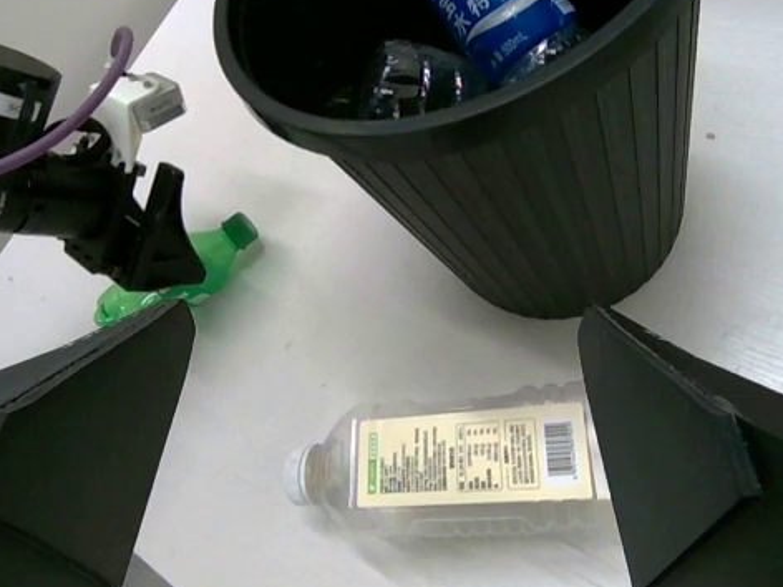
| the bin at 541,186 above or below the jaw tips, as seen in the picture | Above. |
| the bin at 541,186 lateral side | Right. |
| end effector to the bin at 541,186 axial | 13 centimetres. |
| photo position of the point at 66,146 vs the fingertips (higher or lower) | Higher. |
